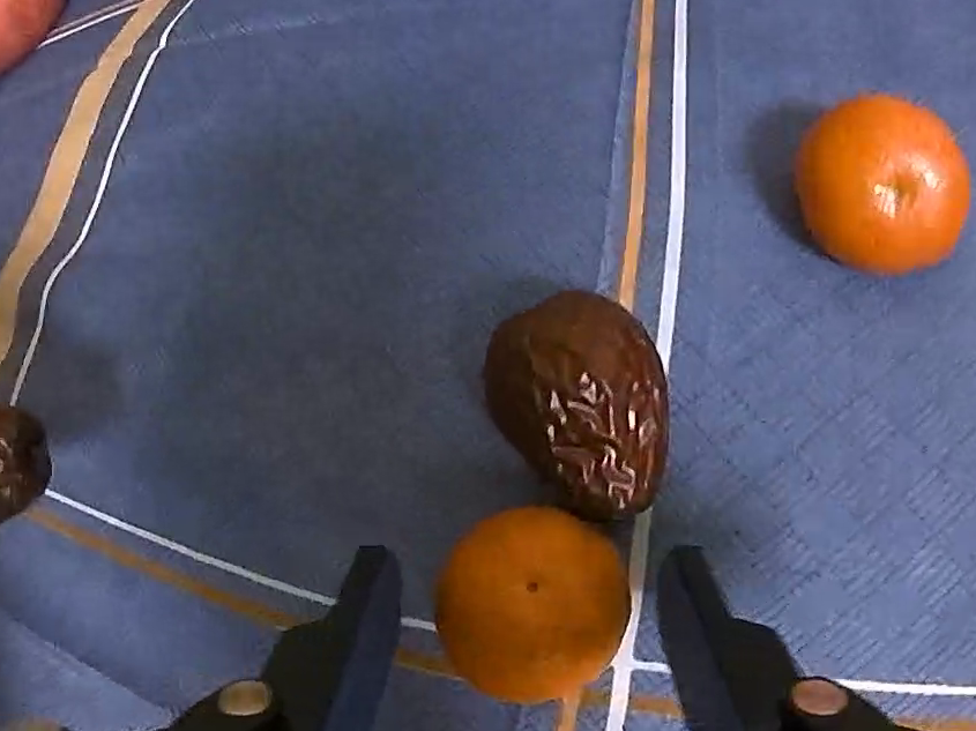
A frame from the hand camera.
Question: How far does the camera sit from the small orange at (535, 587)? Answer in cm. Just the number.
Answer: 11.4

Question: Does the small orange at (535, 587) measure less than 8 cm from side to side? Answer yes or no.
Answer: Yes

